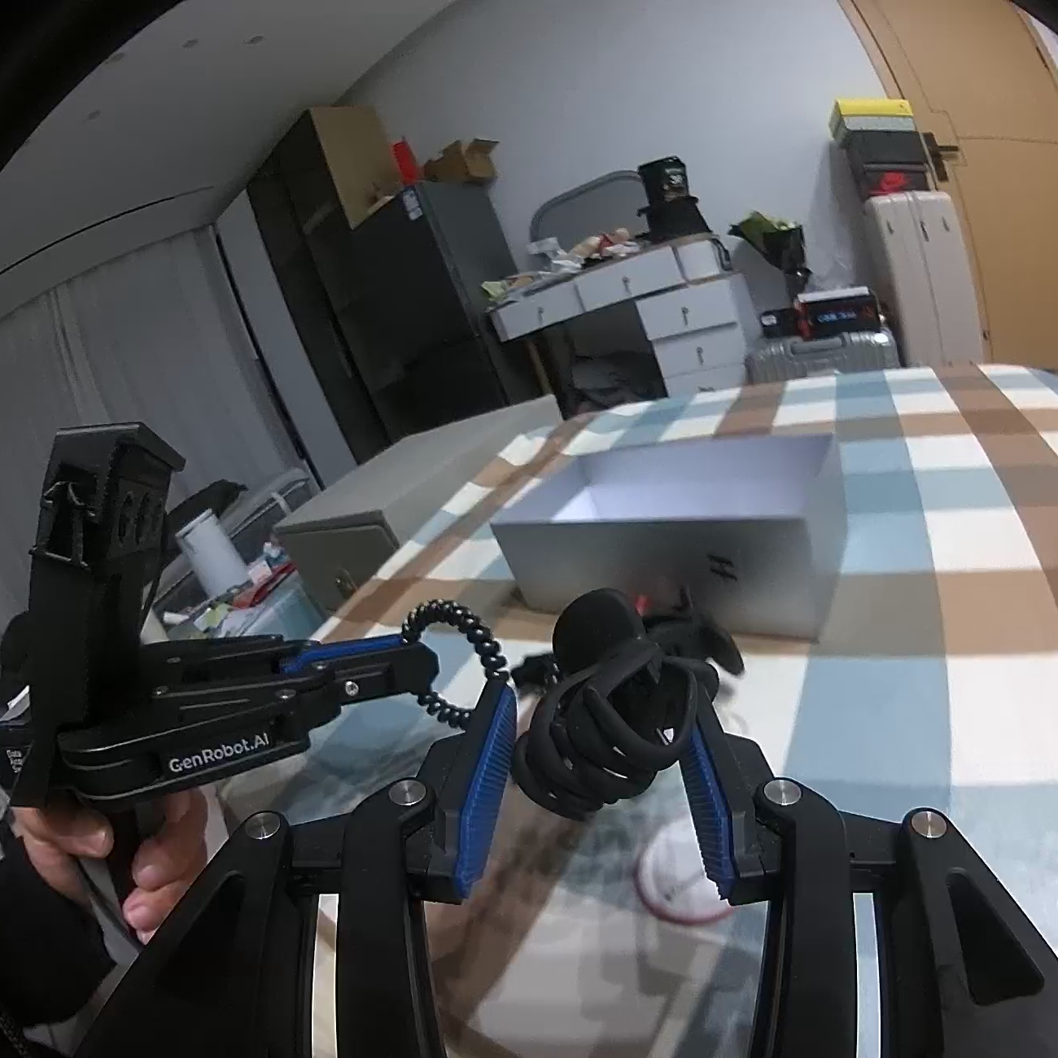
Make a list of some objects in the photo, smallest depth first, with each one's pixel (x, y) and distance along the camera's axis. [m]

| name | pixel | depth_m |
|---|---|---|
| grey open box | [754, 527] | 0.196 |
| white paper roll | [216, 562] | 1.008 |
| cardboard box | [820, 315] | 1.185 |
| silver suitcase | [785, 358] | 1.291 |
| white desk | [699, 318] | 1.547 |
| cardboard box | [472, 162] | 1.719 |
| black wardrobe | [387, 311] | 1.997 |

